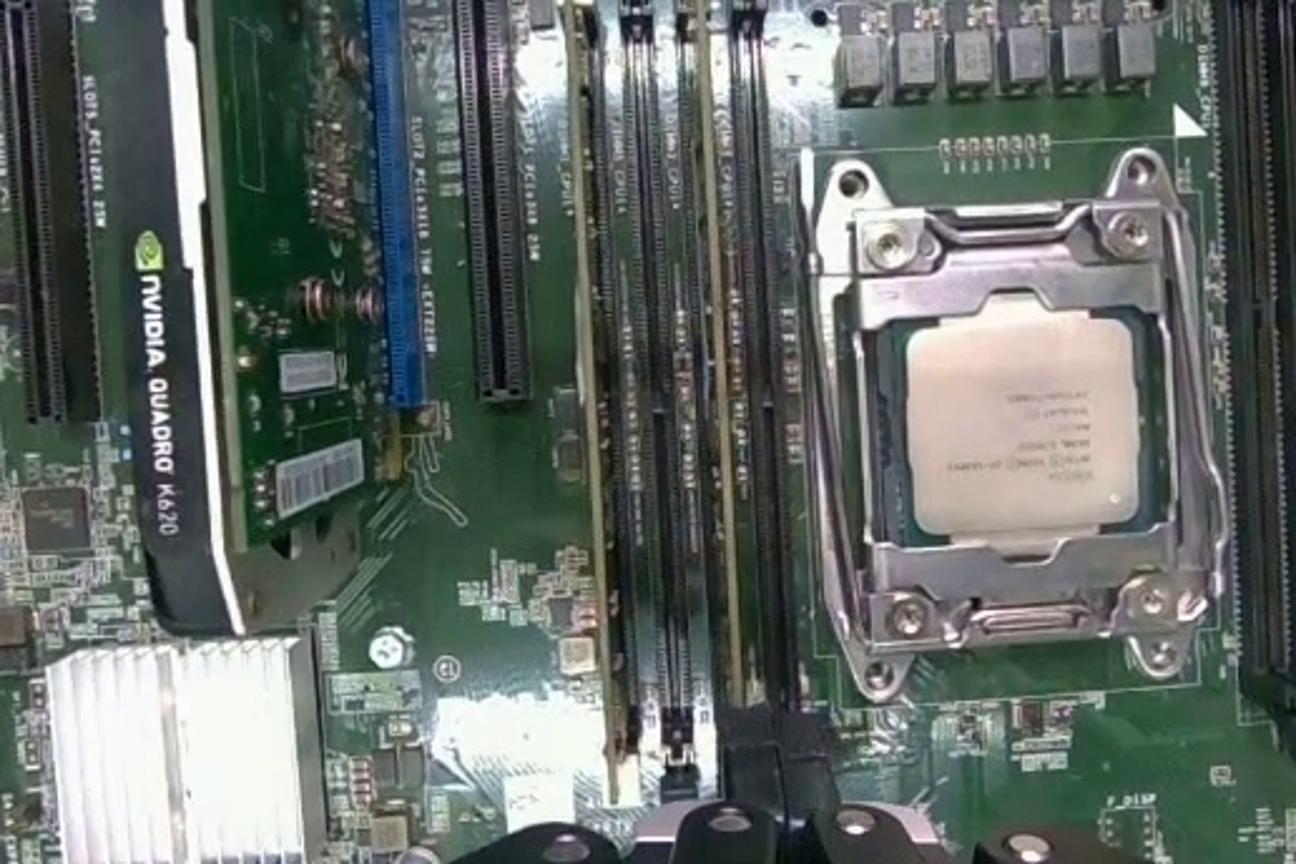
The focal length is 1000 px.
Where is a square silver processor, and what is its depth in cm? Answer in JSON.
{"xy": [1028, 420], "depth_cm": 18.5}
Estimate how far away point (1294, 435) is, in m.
0.191
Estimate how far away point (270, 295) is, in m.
0.128
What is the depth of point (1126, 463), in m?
0.186
